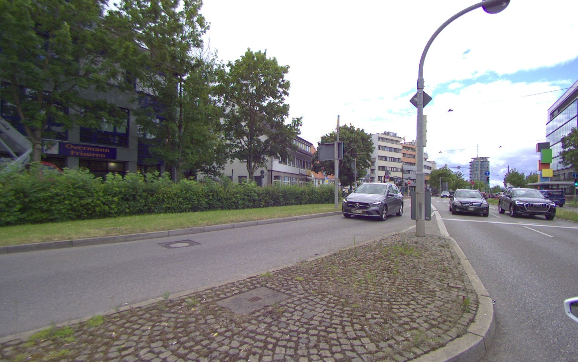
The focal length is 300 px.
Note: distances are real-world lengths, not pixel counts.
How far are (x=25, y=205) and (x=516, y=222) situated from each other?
1793 centimetres

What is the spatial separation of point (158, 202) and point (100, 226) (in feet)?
15.4

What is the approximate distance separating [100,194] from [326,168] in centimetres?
3156

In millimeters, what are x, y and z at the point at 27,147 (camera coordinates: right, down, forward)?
(-13957, -1796, 15682)

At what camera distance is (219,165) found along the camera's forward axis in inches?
1231

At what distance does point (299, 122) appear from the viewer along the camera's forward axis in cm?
3018

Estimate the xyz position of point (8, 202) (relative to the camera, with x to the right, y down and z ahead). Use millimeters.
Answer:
(-8433, 563, 8850)

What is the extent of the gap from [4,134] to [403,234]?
21013 mm

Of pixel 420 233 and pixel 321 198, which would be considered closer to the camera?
pixel 420 233

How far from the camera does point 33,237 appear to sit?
20.3ft

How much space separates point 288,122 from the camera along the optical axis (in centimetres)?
2898

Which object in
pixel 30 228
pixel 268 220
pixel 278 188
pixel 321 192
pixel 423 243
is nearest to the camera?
pixel 423 243

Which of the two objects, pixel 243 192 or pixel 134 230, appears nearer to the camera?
pixel 134 230

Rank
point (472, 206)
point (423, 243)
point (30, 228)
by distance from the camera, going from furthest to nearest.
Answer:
1. point (472, 206)
2. point (30, 228)
3. point (423, 243)

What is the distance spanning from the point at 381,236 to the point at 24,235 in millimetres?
7924

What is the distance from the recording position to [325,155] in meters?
16.3

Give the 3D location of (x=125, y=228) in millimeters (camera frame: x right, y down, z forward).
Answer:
(-4158, 1094, 7412)

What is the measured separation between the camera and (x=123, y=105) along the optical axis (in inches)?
850

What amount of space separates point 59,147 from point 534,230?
2431 cm

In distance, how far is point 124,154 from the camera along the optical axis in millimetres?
21606

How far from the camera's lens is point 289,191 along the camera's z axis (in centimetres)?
2022

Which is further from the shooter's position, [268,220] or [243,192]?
[243,192]

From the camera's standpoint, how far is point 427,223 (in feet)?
36.6
